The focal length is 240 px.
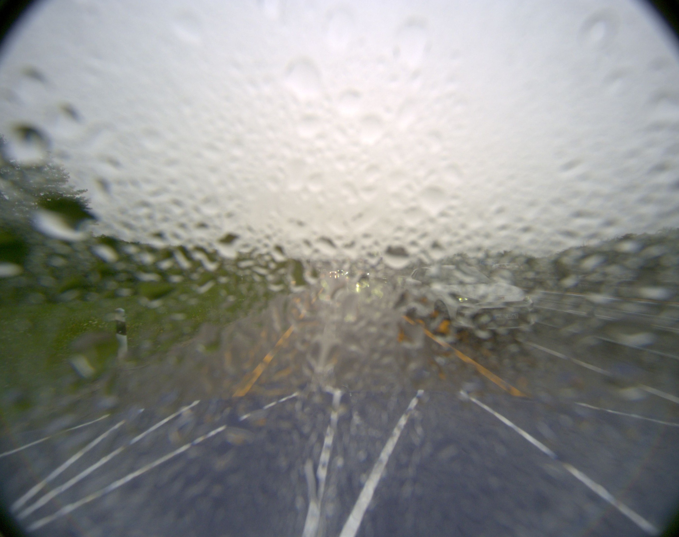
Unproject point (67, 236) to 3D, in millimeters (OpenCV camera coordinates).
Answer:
(-18237, -2296, 15908)

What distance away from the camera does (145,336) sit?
699 cm

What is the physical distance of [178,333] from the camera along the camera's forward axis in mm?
6798

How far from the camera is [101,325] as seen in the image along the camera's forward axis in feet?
26.4

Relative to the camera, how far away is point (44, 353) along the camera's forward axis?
5.90 meters

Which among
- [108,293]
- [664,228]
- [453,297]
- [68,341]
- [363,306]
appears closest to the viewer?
[453,297]

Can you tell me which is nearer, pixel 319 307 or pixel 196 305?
pixel 319 307

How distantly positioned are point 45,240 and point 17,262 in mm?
1964

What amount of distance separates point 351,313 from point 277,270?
2175 inches

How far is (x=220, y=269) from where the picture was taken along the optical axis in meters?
46.8

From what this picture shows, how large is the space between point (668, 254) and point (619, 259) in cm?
679

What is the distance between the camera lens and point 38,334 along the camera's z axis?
714 cm

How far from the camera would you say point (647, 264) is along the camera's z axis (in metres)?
31.1

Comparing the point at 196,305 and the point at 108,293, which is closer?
the point at 196,305

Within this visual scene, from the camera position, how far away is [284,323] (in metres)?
7.78

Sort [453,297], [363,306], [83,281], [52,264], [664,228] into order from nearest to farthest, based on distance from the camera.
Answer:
[453,297], [363,306], [52,264], [83,281], [664,228]

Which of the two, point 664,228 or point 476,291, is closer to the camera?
point 476,291

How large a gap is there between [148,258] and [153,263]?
493 millimetres

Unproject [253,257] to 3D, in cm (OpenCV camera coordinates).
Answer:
(-2219, -346, 6079)

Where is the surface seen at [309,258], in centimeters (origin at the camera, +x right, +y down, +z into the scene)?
(-589, -232, 4474)

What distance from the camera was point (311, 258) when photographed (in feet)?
147

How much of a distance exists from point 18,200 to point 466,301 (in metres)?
25.5

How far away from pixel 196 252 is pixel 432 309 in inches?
2061
